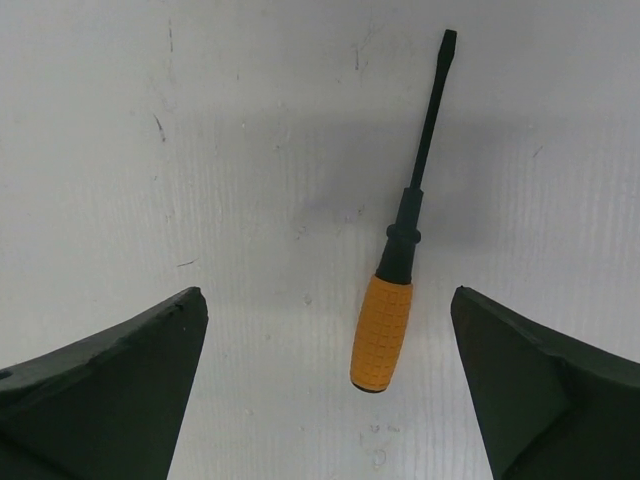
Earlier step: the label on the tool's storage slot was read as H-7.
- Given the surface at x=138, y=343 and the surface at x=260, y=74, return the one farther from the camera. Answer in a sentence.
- Checking the surface at x=138, y=343 against the surface at x=260, y=74, the farther from the camera turns out to be the surface at x=260, y=74.
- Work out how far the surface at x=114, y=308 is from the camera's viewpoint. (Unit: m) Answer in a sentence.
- The depth at the surface at x=114, y=308 is 0.246 m.
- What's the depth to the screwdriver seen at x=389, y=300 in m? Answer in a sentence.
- The screwdriver seen at x=389, y=300 sits 0.187 m from the camera.
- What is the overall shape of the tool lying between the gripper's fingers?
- Long and thin, with a thicker handle
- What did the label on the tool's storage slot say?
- The storage slot's label said H-7.
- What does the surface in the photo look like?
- It is a plain, pale grey or whitish surface with some scuffs and scratches.
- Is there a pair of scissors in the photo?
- No, there are no scissors.
